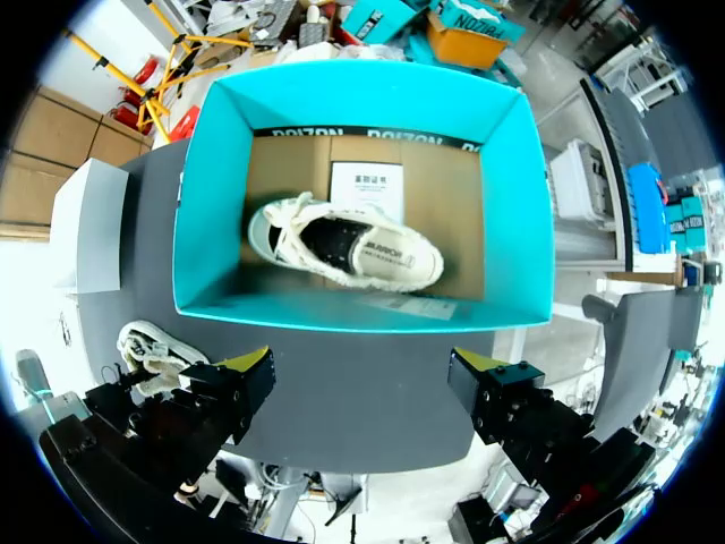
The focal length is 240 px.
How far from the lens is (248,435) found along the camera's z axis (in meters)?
0.351

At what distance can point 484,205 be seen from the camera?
0.341 metres

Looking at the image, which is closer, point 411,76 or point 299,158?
point 411,76

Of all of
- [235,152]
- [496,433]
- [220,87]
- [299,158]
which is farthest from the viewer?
[299,158]

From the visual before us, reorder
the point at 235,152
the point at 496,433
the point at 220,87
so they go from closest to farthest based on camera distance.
the point at 496,433
the point at 220,87
the point at 235,152

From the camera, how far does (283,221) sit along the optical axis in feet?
0.864

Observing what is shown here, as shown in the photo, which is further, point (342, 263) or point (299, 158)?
point (299, 158)

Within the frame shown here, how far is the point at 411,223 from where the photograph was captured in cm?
34.5

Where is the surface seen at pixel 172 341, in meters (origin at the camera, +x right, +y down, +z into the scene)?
(-0.379, 0.144, 0.347)

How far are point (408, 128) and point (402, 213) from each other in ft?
0.434

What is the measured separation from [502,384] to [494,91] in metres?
0.318

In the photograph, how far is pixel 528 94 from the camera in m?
0.537

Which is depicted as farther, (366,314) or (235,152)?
(235,152)

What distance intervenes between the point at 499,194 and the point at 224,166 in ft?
1.271

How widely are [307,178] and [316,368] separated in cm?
29.6

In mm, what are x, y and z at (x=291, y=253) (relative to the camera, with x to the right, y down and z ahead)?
(-81, -18, 260)

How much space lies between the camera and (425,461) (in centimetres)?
35.7

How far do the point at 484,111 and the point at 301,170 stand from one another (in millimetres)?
285

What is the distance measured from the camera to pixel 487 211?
33.2cm

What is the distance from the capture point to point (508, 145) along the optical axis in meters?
0.256

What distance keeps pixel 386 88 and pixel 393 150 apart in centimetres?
11.5

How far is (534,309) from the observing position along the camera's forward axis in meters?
0.223

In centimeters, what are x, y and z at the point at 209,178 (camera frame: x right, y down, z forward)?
(-18.9, -11.1, 23.3)
